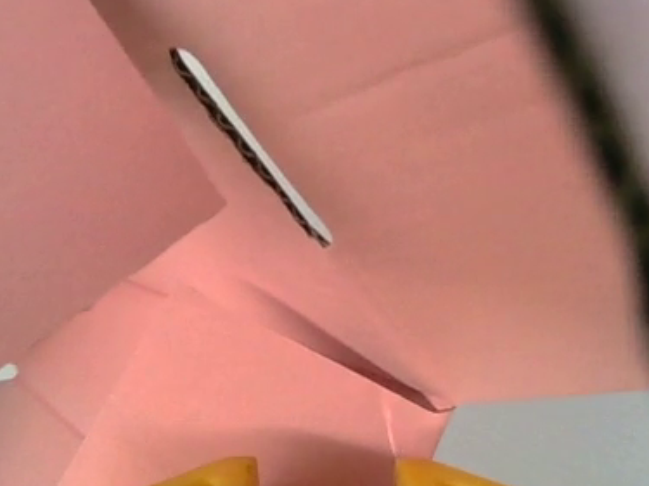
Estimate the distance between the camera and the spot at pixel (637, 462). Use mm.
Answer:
257 millimetres
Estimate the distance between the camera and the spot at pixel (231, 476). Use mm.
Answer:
84 millimetres
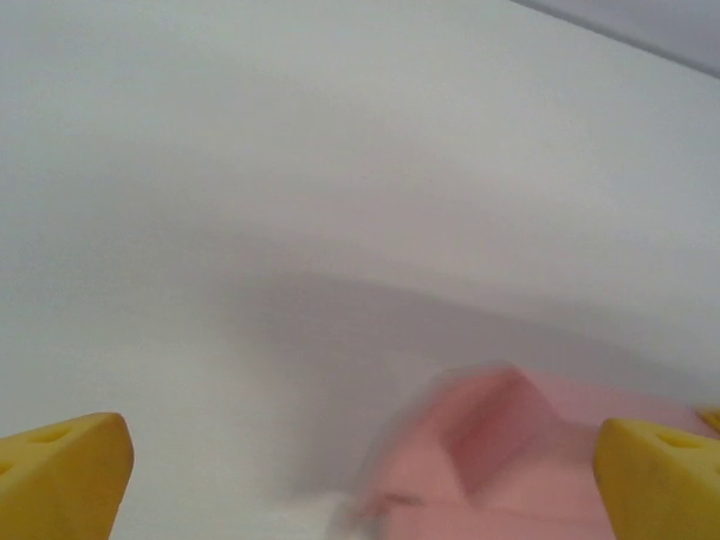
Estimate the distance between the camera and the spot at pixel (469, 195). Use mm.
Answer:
335 millimetres
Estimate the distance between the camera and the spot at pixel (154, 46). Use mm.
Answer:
299 millimetres
